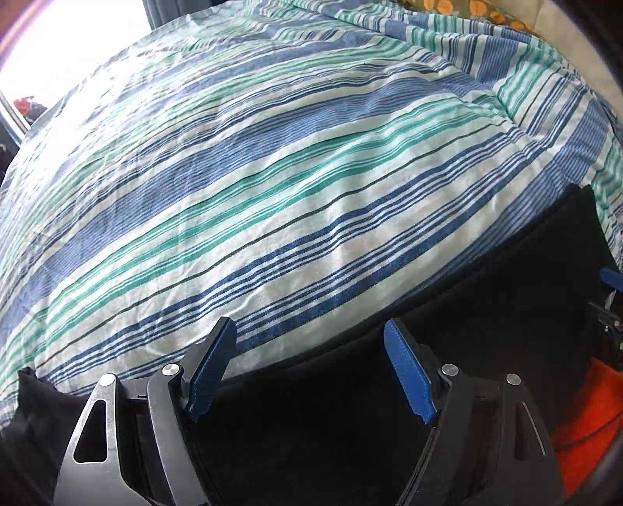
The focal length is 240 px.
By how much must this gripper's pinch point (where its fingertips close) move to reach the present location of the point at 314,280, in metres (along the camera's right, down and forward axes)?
(0.004, -0.022, 0.004)

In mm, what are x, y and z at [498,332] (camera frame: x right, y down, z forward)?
(123, 49, 113)

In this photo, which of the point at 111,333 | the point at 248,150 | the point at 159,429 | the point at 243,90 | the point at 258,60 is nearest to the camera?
the point at 159,429

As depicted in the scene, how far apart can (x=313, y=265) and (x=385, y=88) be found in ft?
0.780

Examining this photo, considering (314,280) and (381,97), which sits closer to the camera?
(314,280)

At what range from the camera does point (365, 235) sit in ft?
0.467

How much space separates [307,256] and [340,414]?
0.309 ft

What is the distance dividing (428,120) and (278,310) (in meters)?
0.218

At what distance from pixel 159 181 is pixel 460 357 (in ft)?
0.903

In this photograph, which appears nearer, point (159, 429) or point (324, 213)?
point (159, 429)

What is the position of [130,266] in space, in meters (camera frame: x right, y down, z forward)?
(-0.142, 0.008, 0.153)

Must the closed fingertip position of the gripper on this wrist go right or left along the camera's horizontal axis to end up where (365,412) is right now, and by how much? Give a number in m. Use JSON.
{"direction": "right", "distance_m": 0.032}

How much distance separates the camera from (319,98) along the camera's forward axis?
216mm

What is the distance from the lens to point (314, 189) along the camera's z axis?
0.529 feet

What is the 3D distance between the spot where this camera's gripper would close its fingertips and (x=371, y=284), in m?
0.041

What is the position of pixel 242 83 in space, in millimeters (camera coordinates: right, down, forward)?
(-87, -230, 247)

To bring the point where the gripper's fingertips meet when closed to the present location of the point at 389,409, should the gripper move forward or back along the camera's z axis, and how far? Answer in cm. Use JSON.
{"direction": "back", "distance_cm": 2.2}

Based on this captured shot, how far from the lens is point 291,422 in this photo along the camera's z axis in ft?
0.360

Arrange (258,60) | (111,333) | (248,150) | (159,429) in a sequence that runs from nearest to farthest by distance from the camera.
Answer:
(159,429) < (111,333) < (248,150) < (258,60)

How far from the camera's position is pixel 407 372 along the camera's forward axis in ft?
0.262

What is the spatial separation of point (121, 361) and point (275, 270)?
0.439 feet

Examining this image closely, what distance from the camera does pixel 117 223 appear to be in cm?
17.3

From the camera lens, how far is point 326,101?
0.213m

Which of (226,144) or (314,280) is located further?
(226,144)

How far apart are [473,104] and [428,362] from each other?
32.0cm

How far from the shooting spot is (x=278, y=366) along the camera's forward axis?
4.74 inches

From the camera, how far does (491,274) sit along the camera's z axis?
0.413 ft
